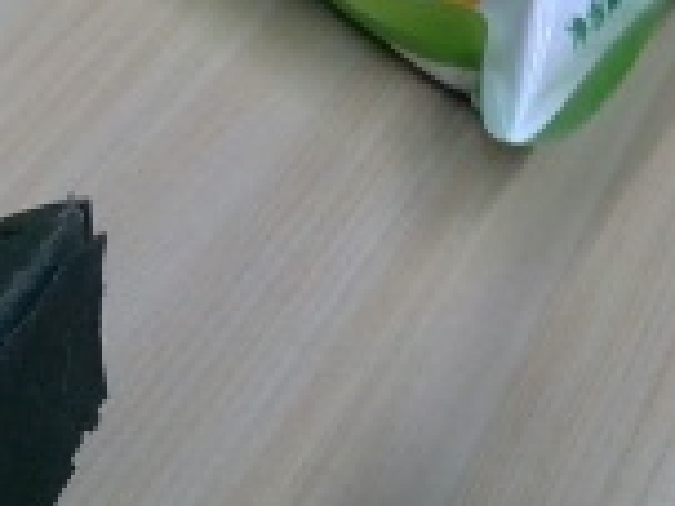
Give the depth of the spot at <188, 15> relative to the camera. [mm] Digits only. 208
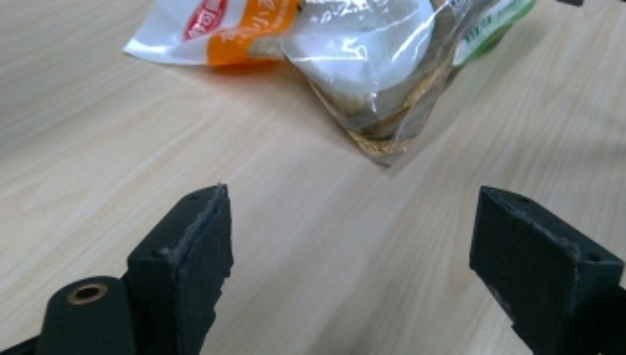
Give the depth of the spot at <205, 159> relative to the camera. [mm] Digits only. 207
